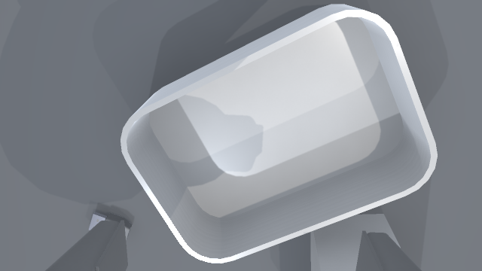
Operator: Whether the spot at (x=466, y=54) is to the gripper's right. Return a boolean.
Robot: True
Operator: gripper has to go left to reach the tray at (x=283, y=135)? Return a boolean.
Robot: False
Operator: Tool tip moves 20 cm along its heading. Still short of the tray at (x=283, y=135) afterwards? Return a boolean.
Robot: False
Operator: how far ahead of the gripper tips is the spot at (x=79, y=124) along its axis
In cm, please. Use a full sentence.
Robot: Depth-wise, along the approach, the spot at (x=79, y=124) lies in front of the fingers by 12.2 cm.
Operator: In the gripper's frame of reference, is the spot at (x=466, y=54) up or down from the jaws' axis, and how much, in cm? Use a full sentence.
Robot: On the wrist cam picture, the spot at (x=466, y=54) is away from where the fingers aim, vertically, by 4.4 cm up.
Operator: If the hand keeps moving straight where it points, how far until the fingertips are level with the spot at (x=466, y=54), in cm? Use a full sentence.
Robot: Only counting the approach direction, the spot at (x=466, y=54) is forward of the fingertip plane by 11.4 cm.
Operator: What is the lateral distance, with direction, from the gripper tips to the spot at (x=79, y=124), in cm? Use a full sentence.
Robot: The horizontal offset in the image from the tool tip to the spot at (x=79, y=124) is 10.4 cm to the left.
